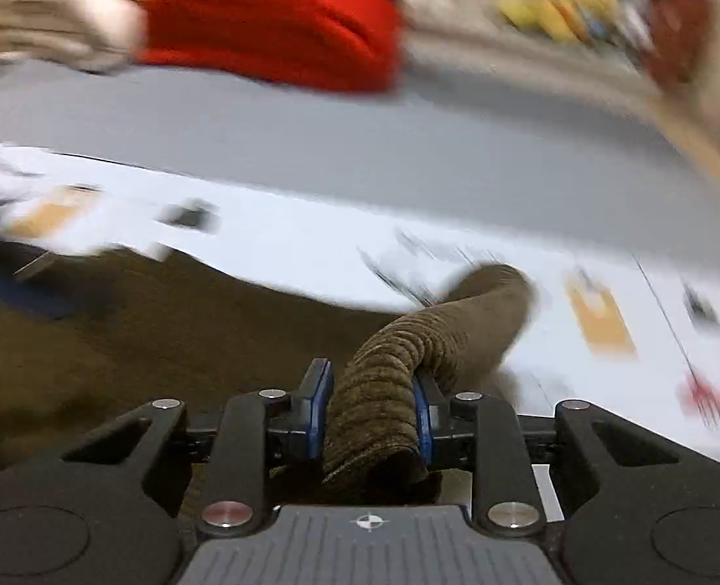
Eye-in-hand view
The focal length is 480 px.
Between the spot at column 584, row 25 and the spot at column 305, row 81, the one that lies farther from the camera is the spot at column 584, row 25.
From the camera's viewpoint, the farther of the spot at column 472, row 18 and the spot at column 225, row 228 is the spot at column 472, row 18.
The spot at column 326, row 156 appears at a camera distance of 27 inches.
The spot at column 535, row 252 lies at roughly 21 inches from the camera.
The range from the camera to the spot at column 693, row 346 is 17 inches.
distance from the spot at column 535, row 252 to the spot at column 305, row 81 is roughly 26 inches
